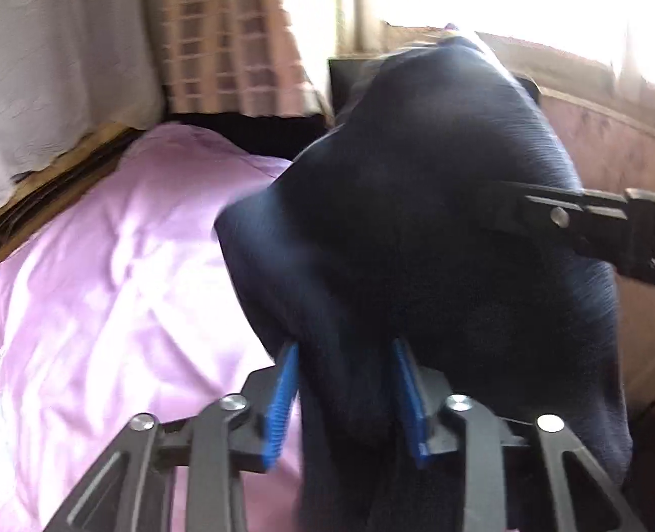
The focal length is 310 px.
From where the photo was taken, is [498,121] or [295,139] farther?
[295,139]

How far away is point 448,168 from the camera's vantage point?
11.1cm

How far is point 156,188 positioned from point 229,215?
36.1 cm

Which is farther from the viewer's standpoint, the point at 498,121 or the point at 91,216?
the point at 91,216

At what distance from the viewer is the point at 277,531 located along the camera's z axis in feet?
0.409

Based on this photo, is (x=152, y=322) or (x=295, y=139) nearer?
(x=152, y=322)

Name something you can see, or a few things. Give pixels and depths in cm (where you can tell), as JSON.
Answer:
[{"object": "brick-pattern wall", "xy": [226, 23]}, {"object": "dark navy knitted sweater", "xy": [423, 220], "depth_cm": 11.6}, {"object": "pink bed sheet", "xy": [95, 290], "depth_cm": 29.1}]

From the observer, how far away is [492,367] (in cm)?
9.4

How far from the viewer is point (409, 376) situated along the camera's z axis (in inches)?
3.50

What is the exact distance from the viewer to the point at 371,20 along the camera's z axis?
0.479 m

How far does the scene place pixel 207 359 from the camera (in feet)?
0.708

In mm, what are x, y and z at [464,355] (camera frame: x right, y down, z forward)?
(50, 33, 102)

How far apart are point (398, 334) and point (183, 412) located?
6.42 inches

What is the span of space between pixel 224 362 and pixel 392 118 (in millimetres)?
194

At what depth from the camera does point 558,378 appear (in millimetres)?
79

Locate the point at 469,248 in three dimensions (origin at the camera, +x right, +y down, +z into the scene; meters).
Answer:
(0.053, -0.007, 0.108)

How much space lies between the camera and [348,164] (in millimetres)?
134

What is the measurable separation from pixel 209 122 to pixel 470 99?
57.5 cm
